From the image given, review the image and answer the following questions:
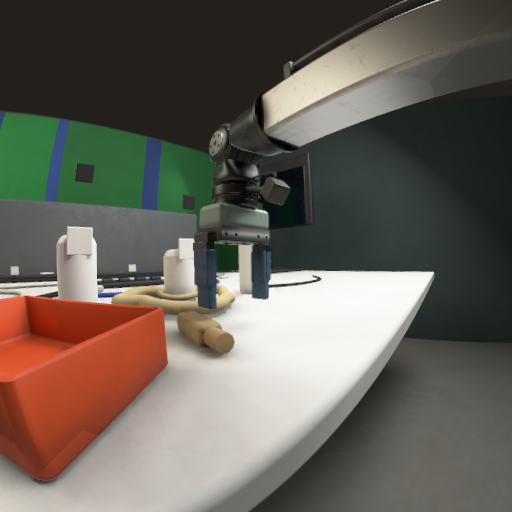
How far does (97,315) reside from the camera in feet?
0.759

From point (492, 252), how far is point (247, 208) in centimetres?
250.7

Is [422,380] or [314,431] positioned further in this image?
[422,380]

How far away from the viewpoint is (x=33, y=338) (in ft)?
0.754

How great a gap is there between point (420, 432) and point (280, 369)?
3.911ft

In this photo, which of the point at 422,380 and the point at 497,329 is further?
the point at 497,329

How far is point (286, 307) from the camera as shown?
0.535 m

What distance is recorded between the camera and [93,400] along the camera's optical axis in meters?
0.108

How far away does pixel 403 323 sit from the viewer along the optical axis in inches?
15.12

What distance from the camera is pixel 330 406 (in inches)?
6.47

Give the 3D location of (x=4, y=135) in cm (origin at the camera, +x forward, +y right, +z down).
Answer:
(138.2, -235.3, -112.7)

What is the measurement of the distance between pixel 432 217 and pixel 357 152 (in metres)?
1.082

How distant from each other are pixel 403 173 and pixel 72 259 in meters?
2.722

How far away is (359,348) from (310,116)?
0.835 ft

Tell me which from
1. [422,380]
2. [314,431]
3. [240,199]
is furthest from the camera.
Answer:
[422,380]

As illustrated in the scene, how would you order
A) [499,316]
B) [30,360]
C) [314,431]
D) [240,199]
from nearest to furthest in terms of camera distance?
[314,431] < [30,360] < [240,199] < [499,316]

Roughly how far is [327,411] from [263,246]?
0.271m

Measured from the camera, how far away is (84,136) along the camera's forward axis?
203.9cm

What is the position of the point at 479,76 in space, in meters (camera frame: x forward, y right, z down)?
(0.111, 0.175, -0.141)

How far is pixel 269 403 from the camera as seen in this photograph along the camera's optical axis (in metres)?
0.165

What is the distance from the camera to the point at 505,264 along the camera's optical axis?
1.539 m

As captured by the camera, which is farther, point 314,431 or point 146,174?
point 146,174

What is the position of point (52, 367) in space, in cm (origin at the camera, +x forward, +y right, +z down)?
(8.4, -9.3, 5.1)
